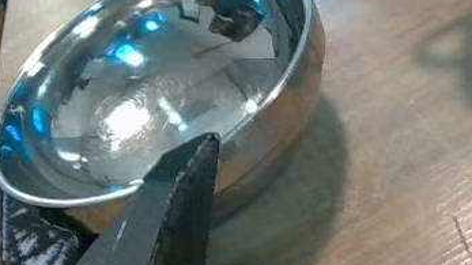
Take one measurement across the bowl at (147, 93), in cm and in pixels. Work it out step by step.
Actual span ≈ 16.8 cm
Edges: (1, 111), (320, 74)
Span in pixels = √((320 - 1)² + (111 - 74)²) = 321 px
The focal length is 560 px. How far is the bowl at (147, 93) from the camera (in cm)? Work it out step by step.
Distance from the camera = focal length × actual span / span in pixels = 560 × 16.8 / 321 = 29.3 cm
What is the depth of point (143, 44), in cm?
33.0
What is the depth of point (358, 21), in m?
0.37
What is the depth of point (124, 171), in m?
0.28
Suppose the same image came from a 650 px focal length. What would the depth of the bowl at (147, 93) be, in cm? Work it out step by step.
Distance from the camera = focal length × actual span / span in pixels = 650 × 16.8 / 321 = 34.0 cm
